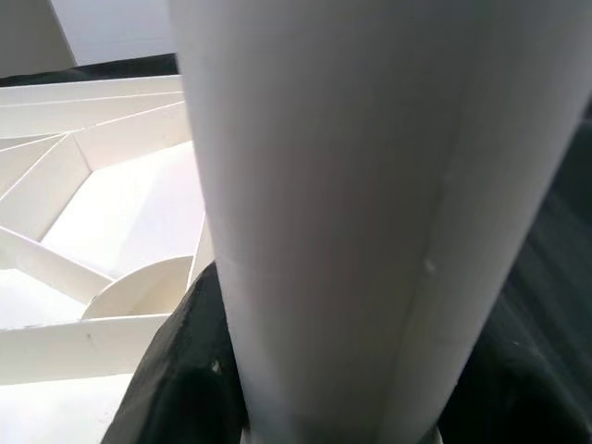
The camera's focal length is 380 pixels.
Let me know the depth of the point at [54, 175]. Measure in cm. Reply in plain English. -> Roughly 24.9 cm from the viewpoint.
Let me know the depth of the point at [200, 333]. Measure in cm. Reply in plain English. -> Roughly 6.1 cm from the viewpoint.
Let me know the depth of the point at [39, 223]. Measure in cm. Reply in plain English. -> Roughly 22.9 cm from the viewpoint.
